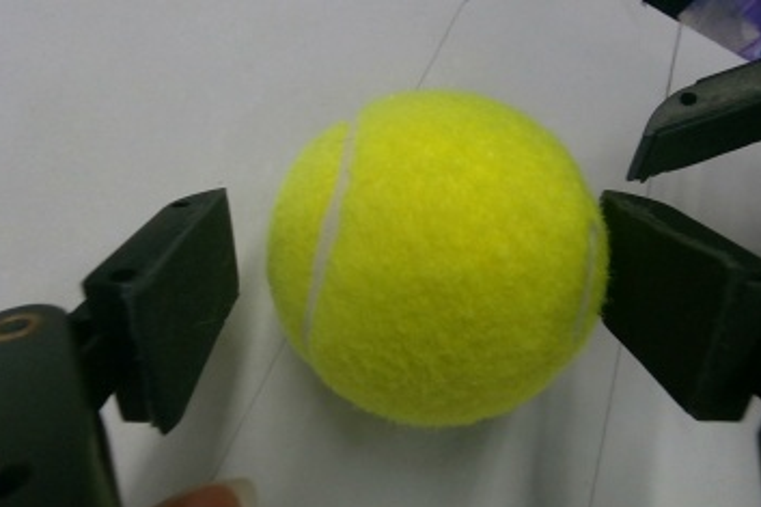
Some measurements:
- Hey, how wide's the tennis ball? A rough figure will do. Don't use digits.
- fifty-six millimetres
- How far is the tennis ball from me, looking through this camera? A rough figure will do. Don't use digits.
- sixty-eight millimetres
